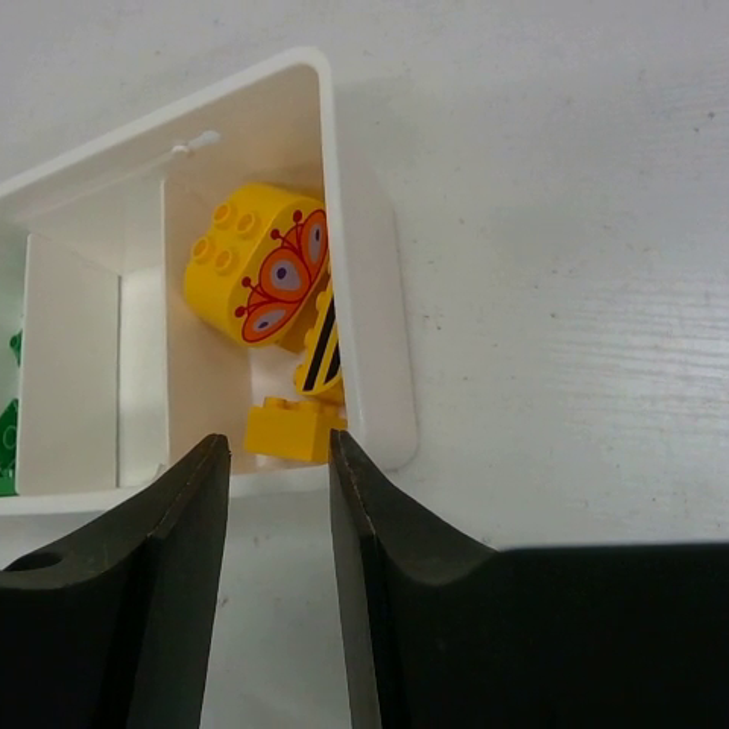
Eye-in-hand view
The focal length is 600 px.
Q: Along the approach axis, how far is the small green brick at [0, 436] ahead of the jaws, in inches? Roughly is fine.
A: 4 in
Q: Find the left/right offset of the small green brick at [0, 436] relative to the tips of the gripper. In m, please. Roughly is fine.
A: 0.17 m left
